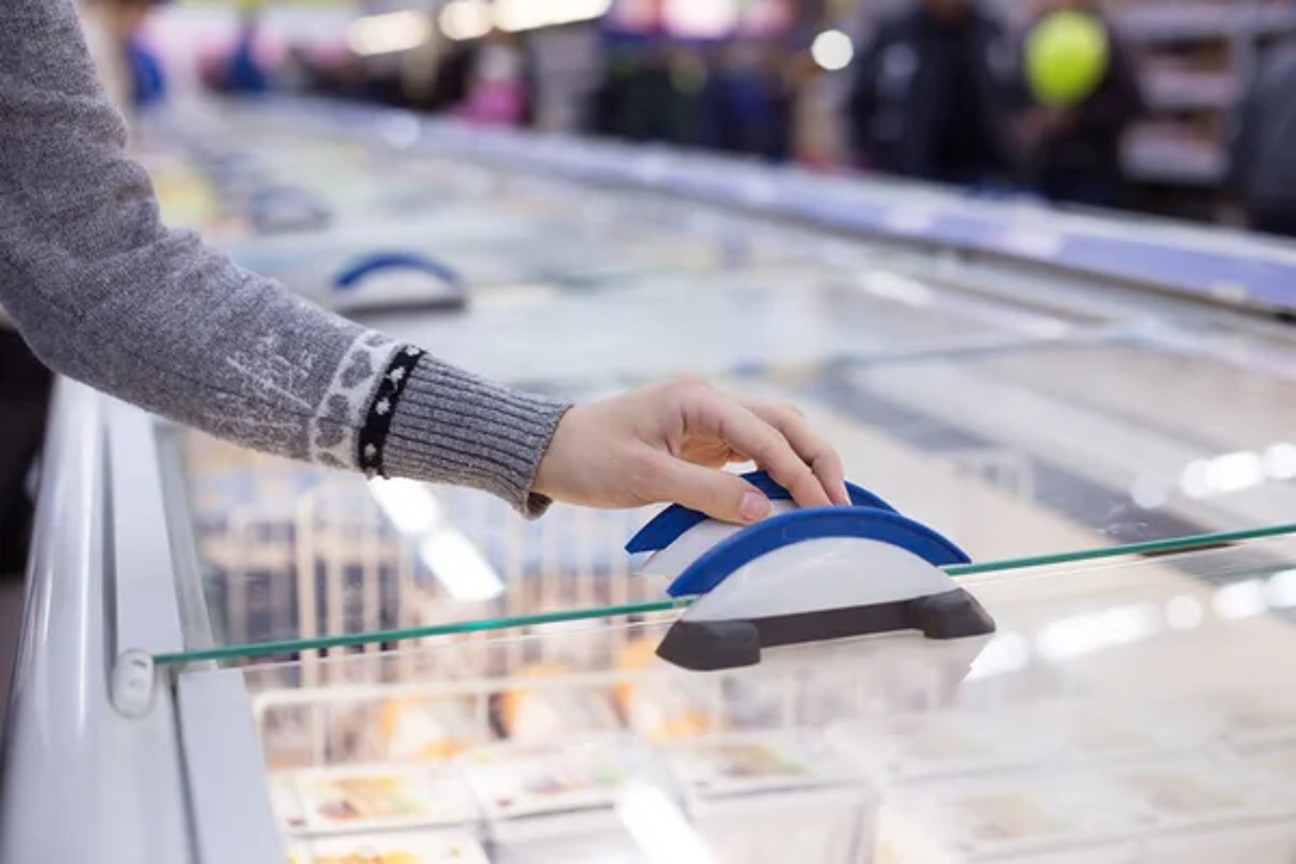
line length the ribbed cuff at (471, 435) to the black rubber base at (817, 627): 0.21 m
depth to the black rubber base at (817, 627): 1.19 m
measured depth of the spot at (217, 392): 1.29 m
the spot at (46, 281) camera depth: 1.29 m
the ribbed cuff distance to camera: 1.27 m
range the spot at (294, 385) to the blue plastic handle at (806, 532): 0.28 m
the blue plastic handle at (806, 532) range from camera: 1.19 m
